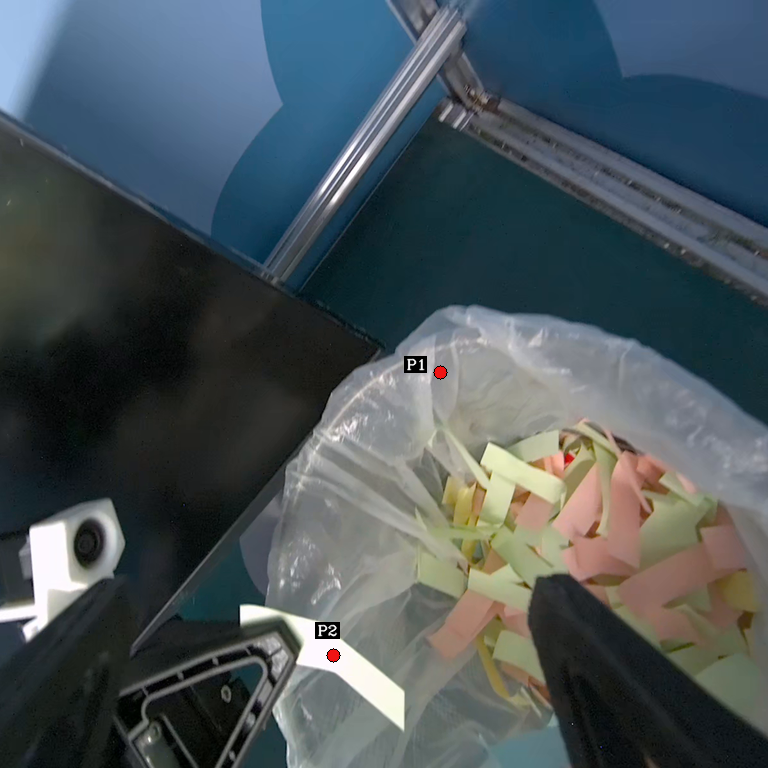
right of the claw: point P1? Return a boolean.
True
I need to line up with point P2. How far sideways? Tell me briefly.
For point P2: 0.4 cm to the right.
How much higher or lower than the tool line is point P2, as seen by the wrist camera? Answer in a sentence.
Moving 9.9 cm down aligns it.
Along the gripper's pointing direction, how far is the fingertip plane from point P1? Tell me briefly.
Roughly 13.5 cm.
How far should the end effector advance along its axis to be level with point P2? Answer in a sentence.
That'd be 5.1 cm.
